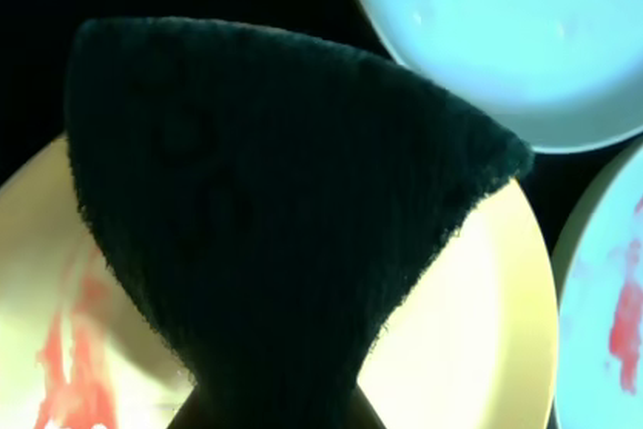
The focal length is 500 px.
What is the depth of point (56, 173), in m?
0.11
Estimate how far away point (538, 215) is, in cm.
17.9
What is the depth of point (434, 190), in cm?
6.0
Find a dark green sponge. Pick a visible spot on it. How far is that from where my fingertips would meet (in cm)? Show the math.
Where the fingertips would meet: pixel (271, 373), depth: about 9.5 cm
Dark green sponge: pixel (284, 168), depth: about 5.7 cm
Forward = object depth - fingertip depth = 5.7 - 9.5 = -3.8 cm
Right of the fingertips: about 0.2 cm
Down from the fingertips: about -3.7 cm
Total distance = sqrt(forward^2 + right^2 + down^2) = sqrt((-3.8)^2 + 0.2^2 + (-3.7)^2) = 5.3 cm
